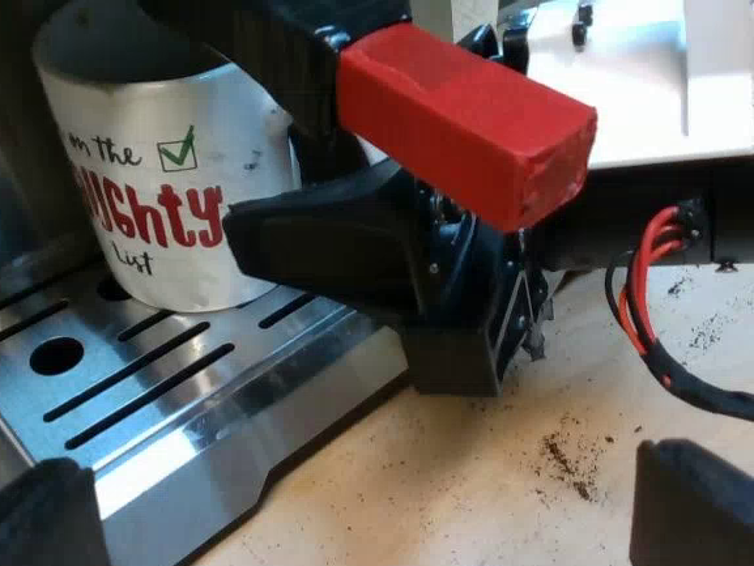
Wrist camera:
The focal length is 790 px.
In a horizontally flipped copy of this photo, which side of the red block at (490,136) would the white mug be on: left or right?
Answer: right
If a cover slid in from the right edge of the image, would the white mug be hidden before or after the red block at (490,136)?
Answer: after
